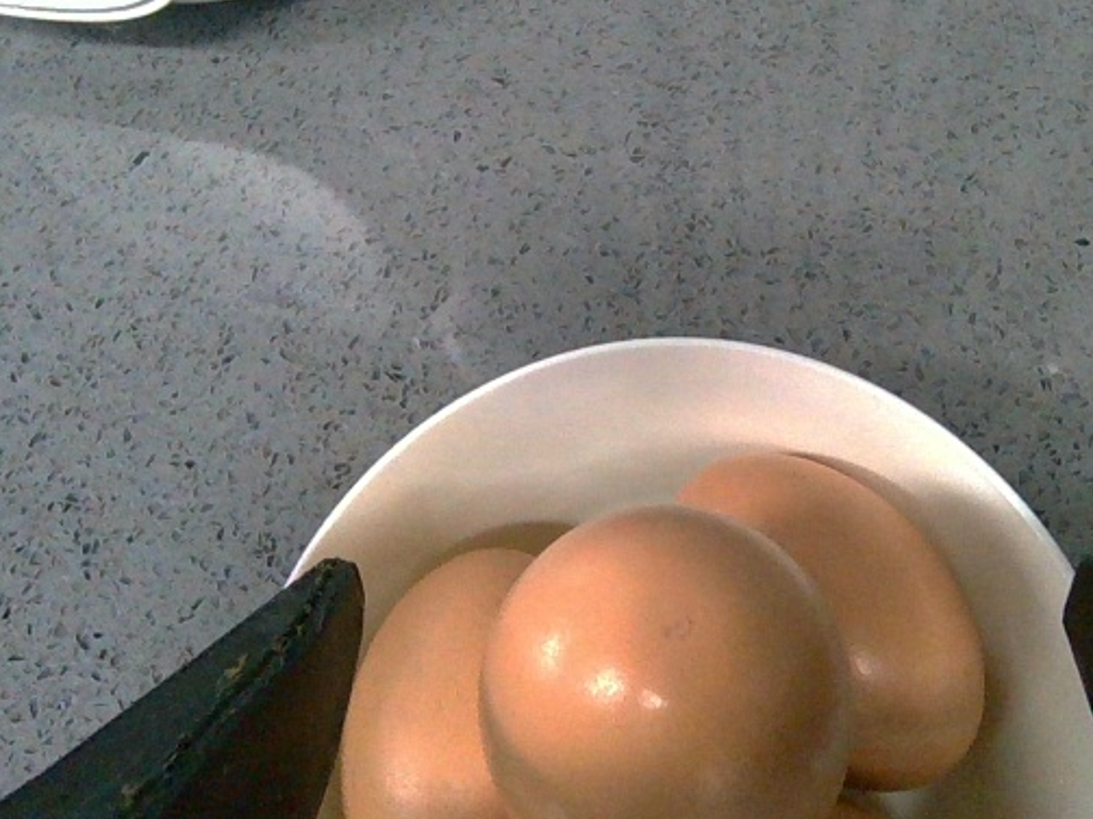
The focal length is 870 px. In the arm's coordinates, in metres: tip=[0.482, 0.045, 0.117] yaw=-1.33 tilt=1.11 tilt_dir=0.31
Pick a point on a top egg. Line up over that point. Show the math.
Top egg: at (663, 707)
Where the gripper would land: (698, 584)
Error right in the image ≈ -0.002 m
Error up in the image ≈ -0.017 m
Image right, in the arm's axes = (cos(yaw), sin(yaw)) = (cos(-1.33), sin(-1.33)) = (0.238, -0.971)
Image up, in the arm's axes = (-sin(yaw), cos(yaw)) = (0.971, 0.238)
Move = error right · image right + error up · image up = -0.002 · (0.238, -0.971) + (-0.017) · (0.971, 0.238) = (-0.017, -0.002) m
New position = tip + move = (0.482, 0.045) + (-0.017, -0.002) = (0.465, 0.043) m
Length of the move = √((-0.017)² + (-0.002)²) = 0.017 m
Already lined up (within 0.02 m)? 0.017 < 0.02, so yes
